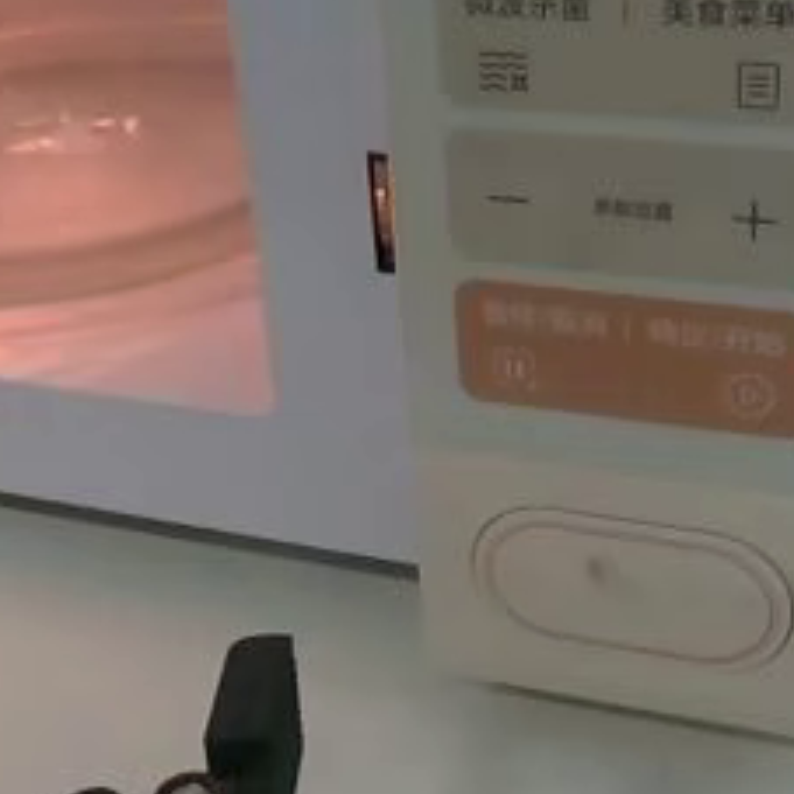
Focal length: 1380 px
What would a ruler say the button near <641, 589> is, lengthwise? Report lengths in centimeters.
=> 5.7
please estimate depth for the button near <641, 589>
Report lengths in centimeters.
=> 24.7
